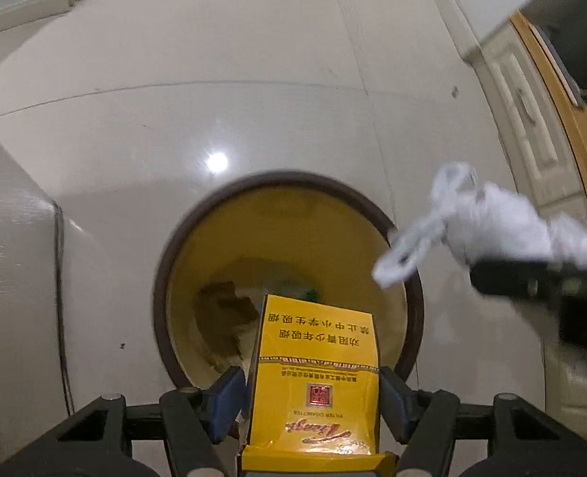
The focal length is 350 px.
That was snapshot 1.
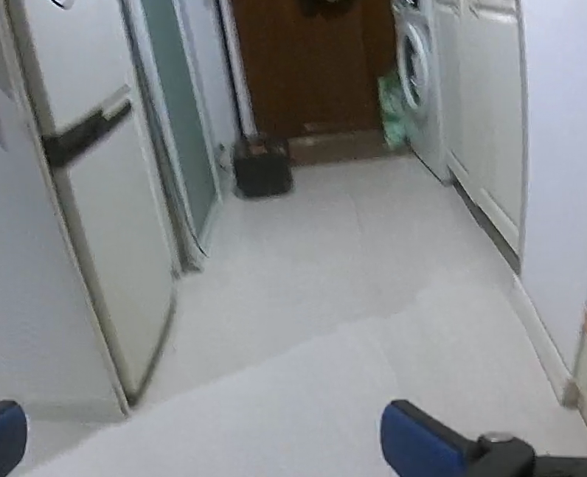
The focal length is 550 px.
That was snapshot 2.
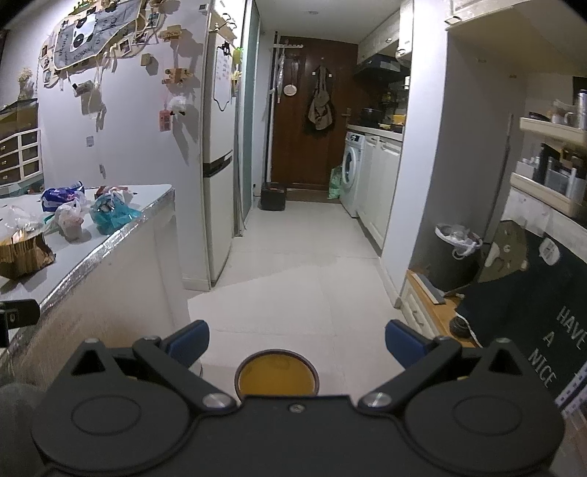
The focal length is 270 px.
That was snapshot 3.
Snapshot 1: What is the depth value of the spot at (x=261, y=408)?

12.0 cm

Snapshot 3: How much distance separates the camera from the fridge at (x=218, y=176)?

138.5 cm

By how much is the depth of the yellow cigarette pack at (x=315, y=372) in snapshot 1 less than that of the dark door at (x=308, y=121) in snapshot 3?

284.8 cm

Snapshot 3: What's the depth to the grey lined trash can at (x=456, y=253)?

108.9 cm

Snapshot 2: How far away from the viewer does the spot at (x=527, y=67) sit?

121.0 cm

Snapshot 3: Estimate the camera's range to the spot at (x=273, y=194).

266.5 cm

